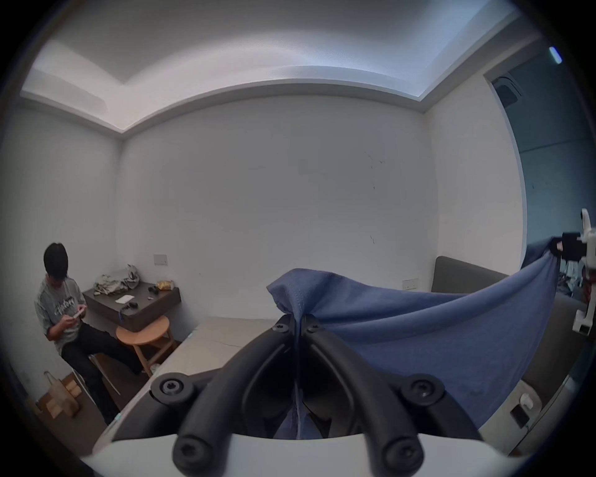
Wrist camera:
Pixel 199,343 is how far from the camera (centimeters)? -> 93.5 cm.
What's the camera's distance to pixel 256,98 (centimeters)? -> 115.7 cm.
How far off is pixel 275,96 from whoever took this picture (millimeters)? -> 1155 mm.
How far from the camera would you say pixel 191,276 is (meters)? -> 1.287 m.
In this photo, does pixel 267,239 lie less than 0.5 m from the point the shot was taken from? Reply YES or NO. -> NO.
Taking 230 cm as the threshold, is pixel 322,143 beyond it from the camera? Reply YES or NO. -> NO.
